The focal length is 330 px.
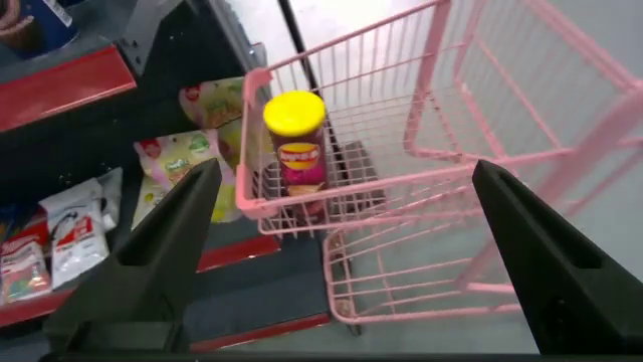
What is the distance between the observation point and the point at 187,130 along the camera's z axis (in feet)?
2.536

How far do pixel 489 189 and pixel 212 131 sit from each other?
0.517m

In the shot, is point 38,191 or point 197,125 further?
point 38,191

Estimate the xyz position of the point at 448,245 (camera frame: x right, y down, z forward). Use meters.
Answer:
(0.428, 0.217, 1.085)

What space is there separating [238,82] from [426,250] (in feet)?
2.606

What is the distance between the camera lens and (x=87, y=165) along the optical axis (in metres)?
0.813

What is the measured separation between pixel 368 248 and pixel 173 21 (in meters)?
0.820

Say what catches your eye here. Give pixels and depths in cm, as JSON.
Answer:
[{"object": "can", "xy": [296, 151], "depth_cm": 38.3}]

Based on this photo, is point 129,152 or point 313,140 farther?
point 129,152

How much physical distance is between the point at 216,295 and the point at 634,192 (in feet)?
4.394

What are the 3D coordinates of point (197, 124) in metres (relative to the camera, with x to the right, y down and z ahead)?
(-0.258, -0.119, 0.702)

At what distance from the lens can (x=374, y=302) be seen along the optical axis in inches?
38.55

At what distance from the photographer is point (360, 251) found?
1.071 metres

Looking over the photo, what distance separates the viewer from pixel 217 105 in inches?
26.23

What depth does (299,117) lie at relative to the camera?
1.190 ft

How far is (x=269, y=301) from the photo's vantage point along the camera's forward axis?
96.0 cm

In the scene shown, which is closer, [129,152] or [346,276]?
[129,152]

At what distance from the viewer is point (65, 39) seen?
33.6 centimetres
